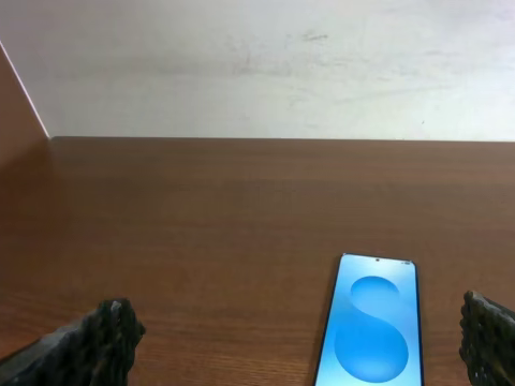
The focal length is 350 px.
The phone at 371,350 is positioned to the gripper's right.
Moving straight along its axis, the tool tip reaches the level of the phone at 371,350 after 109 millimetres.
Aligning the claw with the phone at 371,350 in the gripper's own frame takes 52 millimetres to the right and 145 millimetres down.
